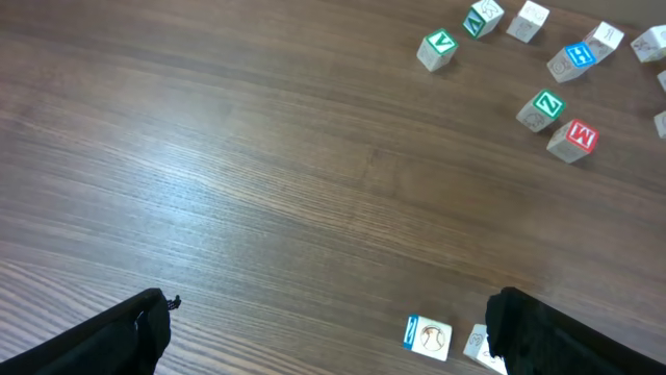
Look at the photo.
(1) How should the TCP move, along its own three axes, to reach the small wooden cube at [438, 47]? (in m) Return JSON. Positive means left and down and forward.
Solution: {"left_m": -0.119, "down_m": -0.048, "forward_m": 0.344}
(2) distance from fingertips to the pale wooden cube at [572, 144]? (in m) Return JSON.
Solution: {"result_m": 0.374}
